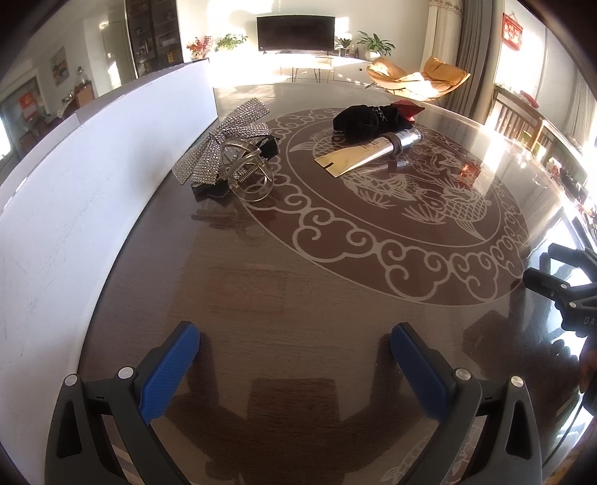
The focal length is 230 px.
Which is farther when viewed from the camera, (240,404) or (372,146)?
(372,146)

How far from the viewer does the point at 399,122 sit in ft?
0.678

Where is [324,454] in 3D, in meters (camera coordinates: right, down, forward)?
(0.016, 0.092, 0.078)

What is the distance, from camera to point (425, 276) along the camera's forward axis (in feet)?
0.426

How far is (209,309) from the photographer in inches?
4.78

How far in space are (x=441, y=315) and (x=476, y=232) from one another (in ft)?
0.320

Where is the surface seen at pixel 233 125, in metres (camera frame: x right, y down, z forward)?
(-0.041, -0.092, 0.137)

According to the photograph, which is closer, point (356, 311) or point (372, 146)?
point (356, 311)

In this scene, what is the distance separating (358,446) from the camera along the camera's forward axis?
0.260 ft

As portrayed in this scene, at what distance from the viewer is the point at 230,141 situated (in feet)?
0.445

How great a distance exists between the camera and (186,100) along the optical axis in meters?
0.208

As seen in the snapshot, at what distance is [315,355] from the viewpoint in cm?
10.7

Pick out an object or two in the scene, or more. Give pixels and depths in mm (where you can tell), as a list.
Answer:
- black velvet pouch [368,118]: 202 mm
- hair clip [248,175]
- white board [93,157]
- desk [299,299]: 124 mm
- dark brown wood-grain counter [261,291]: 128 mm
- silver rhinestone bow [224,140]: 137 mm

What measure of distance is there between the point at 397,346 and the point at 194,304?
0.112 meters

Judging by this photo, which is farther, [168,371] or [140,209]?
[140,209]

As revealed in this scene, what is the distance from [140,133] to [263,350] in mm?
208

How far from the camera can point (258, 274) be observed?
5.27 inches

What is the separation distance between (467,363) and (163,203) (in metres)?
0.256
